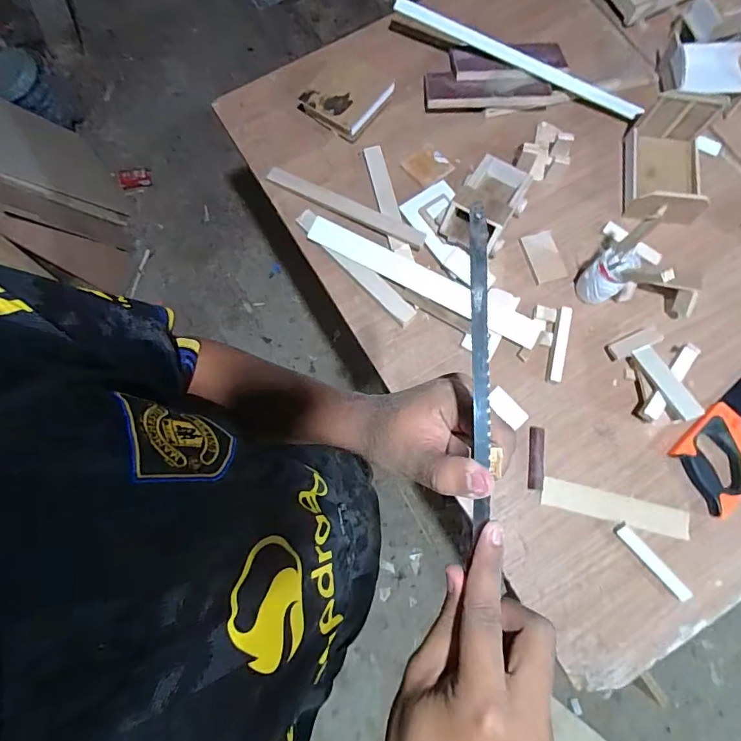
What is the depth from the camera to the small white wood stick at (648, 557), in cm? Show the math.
Edge pixels: (617, 525), (689, 600)
Physical size across the line of sight ≈ 15.4 cm
Apparent size = √((689 − 617)² + (600 − 525)²) = 104 px
Focal length ≈ 460 px
Distance from the camera = focal length × physical size / apparent size = 460 × 15.4 / 104 = 68.1 cm
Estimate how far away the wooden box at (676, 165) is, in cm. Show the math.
Edge pixels: (674, 92), (675, 224)
Physical size across the line of sight ≈ 22.8 cm
Apparent size = √((675 − 674)² + (224 − 92)²) = 132 px
Distance from the camera = focal length × physical size / apparent size = 460 × 22.8 / 132 = 79.5 cm
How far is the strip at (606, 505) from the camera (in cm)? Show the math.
Edge pixels: (542, 489), (689, 527)
Physical size across the line of sight ≈ 23.8 cm
Apparent size = √((689 − 542)² + (527 − 489)²) = 152 px
Distance from the camera = focal length × physical size / apparent size = 460 × 23.8 / 152 = 72.0 cm
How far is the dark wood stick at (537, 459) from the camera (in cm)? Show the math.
Edge pixels: (537, 426), (535, 491)
Physical size across the line of sight ≈ 10.2 cm
Apparent size = √((537 − 535)² + (491 − 426)²) = 65 px
Distance from the camera = focal length × physical size / apparent size = 460 × 10.2 / 65 = 72.2 cm
